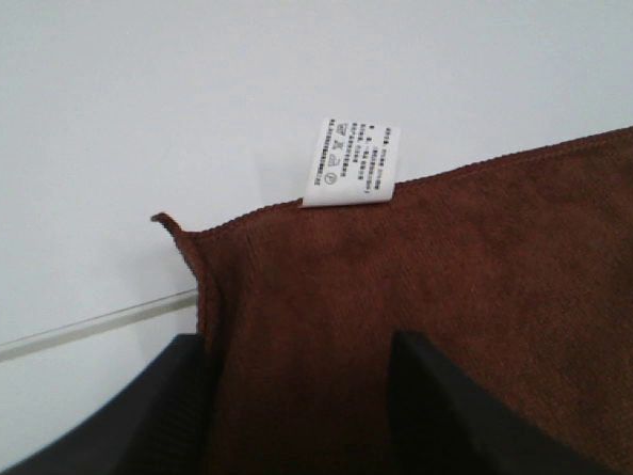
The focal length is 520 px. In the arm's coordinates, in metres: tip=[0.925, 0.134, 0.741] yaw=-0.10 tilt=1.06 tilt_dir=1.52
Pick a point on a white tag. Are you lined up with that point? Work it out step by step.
White tag: at (334, 184)
Going straight down, the gripper lands at: (298, 396)
Offset right in the picture: about 0.013 m
Offset up in the picture: about 0.070 m
Picture right, in the arm's axes = (cos(yaw), sin(yaw)) = (cos(-0.10), sin(-0.10)) = (0.995, -0.100)
Picture up, in the arm's axes = (-sin(yaw), cos(yaw)) = (0.100, 0.995)
Move = offset right * picture right + offset up * picture up = 0.013 * (0.995, -0.100) + 0.070 * (0.100, 0.995) = (0.020, 0.068) m
Goal = tip + move = (0.925, 0.134) + (0.020, 0.068) = (0.945, 0.202) m
Length of the move = sqrt(0.020^2 + 0.068^2) = 0.071 m
Lined up (within 0.02 m)? 0.071 >= 0.02, so no
